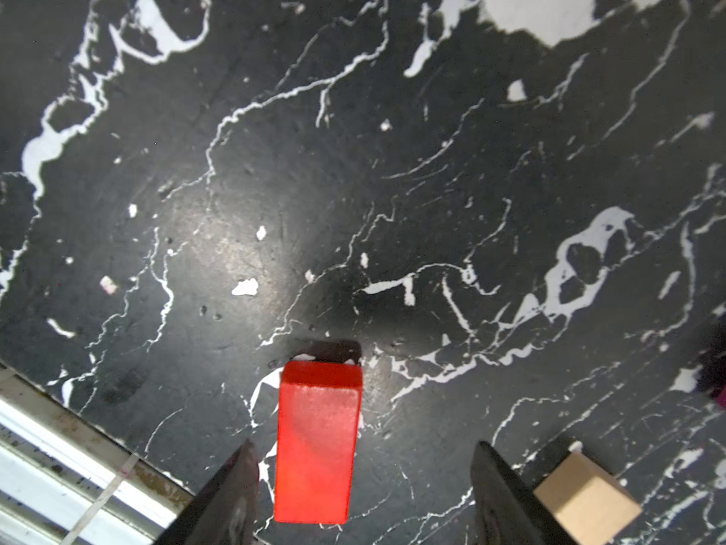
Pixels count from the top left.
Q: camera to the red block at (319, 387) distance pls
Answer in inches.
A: around 4.4 inches
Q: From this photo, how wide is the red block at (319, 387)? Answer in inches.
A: around 1.1 inches
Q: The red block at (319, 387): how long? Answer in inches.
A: around 2.4 inches
